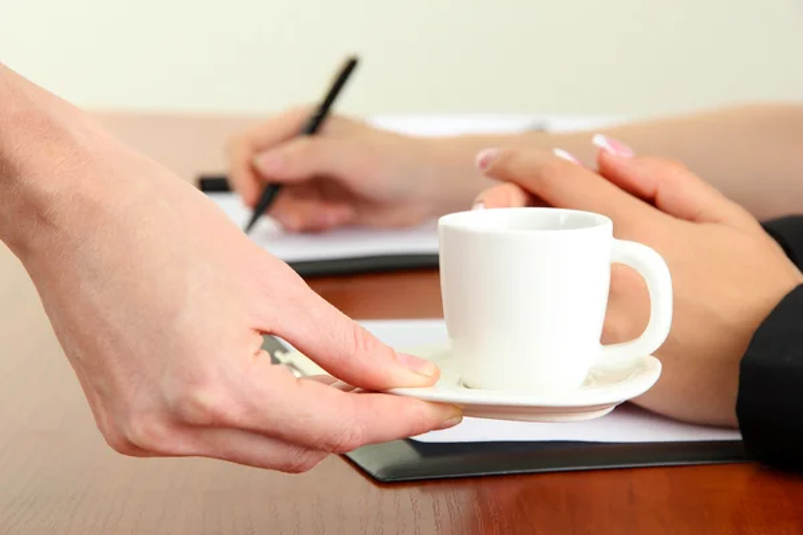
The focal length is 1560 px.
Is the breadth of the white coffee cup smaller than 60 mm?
nope
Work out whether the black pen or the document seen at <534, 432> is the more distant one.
the black pen
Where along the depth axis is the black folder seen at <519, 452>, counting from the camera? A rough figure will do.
592 mm
